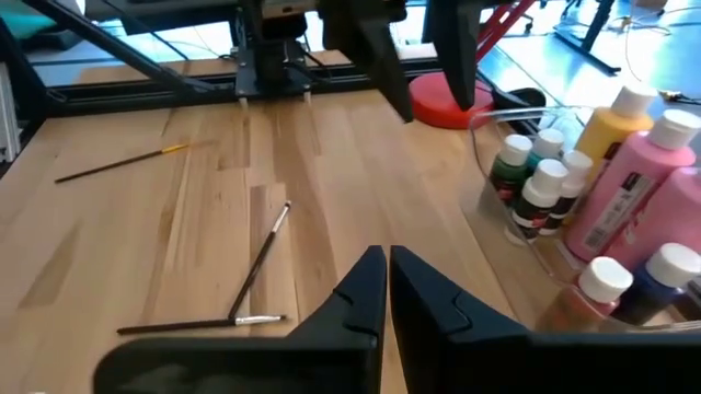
### Which one's nearer, the point at 510,104 or the point at 449,208?
point at 449,208

### I'm wondering how far the point at 611,343 is from the point at 449,208. In millimeters, please. Roughly is fine. Just the number.
410

### The point at 611,343 nearer to the lens than the point at 307,77? Return a boolean.
true

### Does the point at 383,64 fall at a range of less than 400 millimetres from the camera? Return a boolean.
true

### Give the depth of the point at 290,71 relative to the camera. In millimeters, please. Roughly is fine. Just the number.
621

### The point at 181,122 closer than 400 millimetres to the lens? Return a boolean.
false

### Give the 3D distance separating the point at 307,77 and the point at 510,104. In millimeters, please. Roughly is fine. Just the number.
342

### The point at 383,64 from the point at 290,71, distance, in millimeters? Roughly is fine. Just the number.
473

